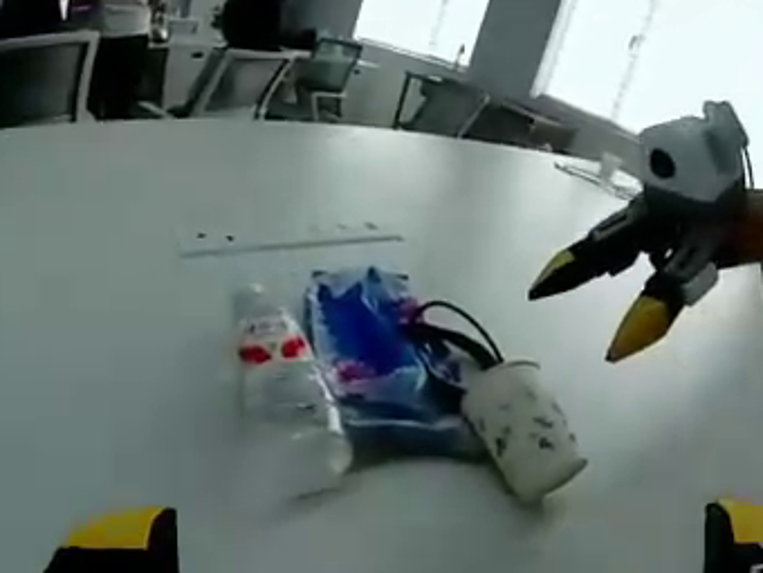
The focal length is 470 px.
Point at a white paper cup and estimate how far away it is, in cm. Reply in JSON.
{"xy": [510, 407], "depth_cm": 30.8}
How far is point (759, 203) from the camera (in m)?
0.306
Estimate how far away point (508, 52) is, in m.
2.908
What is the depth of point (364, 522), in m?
0.262
